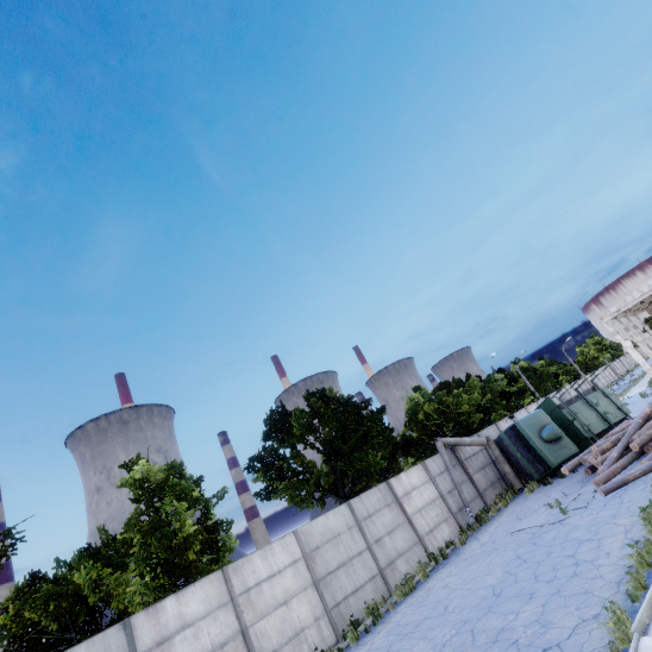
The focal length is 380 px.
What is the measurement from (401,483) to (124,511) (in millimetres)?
78827

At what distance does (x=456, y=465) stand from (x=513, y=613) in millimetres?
13134

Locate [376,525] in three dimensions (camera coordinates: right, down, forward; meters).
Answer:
(2.17, 8.68, 16.00)

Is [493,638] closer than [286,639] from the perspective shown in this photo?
Yes

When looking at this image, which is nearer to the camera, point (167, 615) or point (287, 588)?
point (167, 615)

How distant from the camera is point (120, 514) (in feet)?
246

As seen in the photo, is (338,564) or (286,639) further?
(338,564)

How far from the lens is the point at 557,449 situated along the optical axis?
19441 millimetres

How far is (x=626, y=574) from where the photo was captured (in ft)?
22.8

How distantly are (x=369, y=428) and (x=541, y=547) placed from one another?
36.3ft

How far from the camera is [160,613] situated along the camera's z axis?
33.7 feet

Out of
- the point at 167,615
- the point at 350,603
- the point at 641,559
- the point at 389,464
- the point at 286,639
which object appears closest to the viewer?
the point at 641,559

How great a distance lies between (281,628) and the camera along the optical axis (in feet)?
38.1

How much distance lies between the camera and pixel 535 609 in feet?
26.4

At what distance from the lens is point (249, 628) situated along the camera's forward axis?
11163mm

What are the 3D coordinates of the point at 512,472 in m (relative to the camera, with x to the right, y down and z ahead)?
(10.33, 8.30, 20.87)

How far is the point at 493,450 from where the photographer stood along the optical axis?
70.6 feet

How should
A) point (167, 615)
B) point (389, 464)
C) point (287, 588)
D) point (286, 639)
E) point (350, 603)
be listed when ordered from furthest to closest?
point (389, 464)
point (350, 603)
point (287, 588)
point (286, 639)
point (167, 615)

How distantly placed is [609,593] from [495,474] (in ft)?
53.3

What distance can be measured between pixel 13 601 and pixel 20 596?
1.63 ft

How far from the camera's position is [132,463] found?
14817 mm

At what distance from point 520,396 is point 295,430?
2660 cm

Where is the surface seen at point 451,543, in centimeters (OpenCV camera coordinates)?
(553, 968, 1639)
